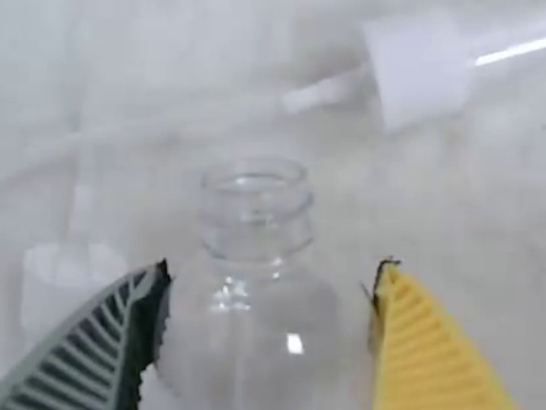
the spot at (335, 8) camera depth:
5.3 inches
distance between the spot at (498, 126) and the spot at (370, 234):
1.5 inches
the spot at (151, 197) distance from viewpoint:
5.8 inches
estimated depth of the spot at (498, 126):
5.4 inches
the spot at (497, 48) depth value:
5.3 inches
